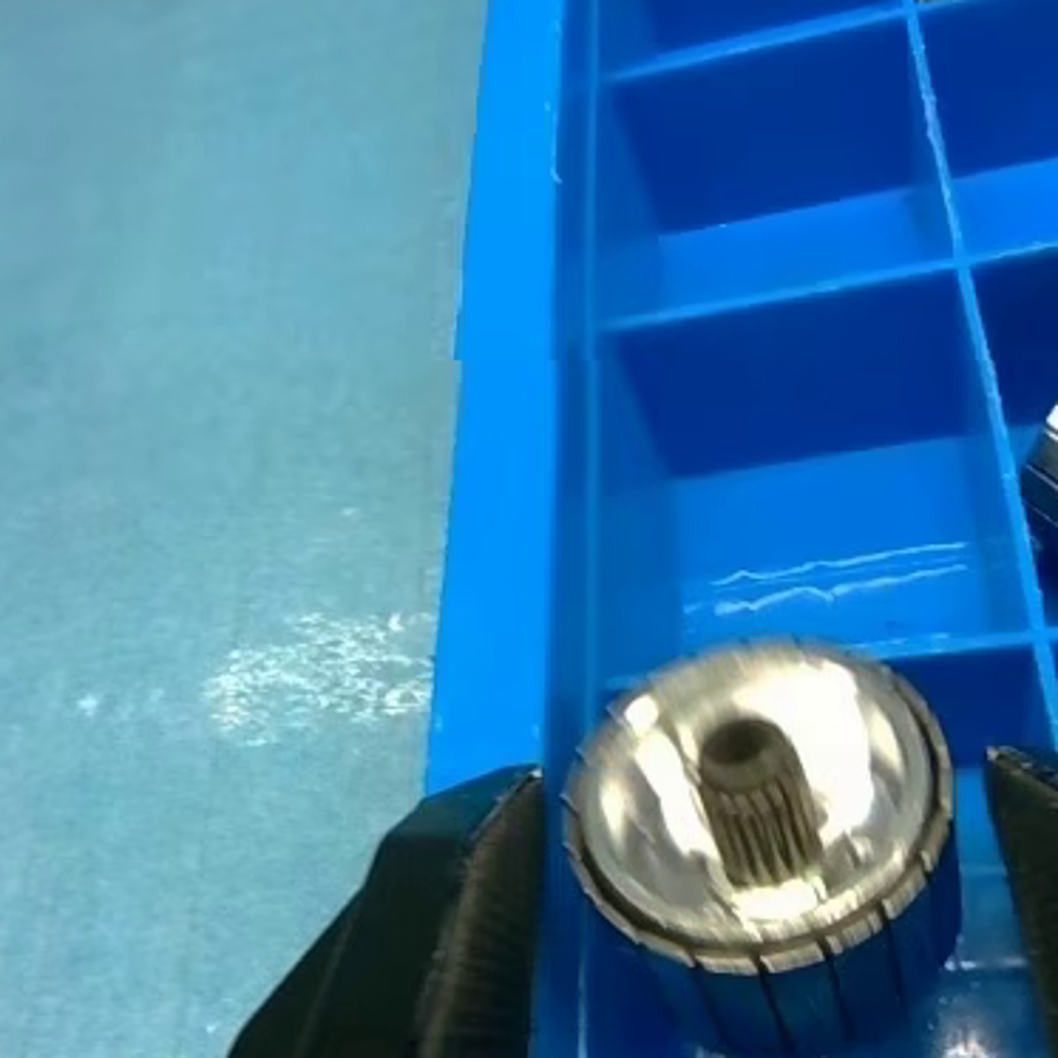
width across the roller: 35 millimetres
the roller observed depth: 101 millimetres
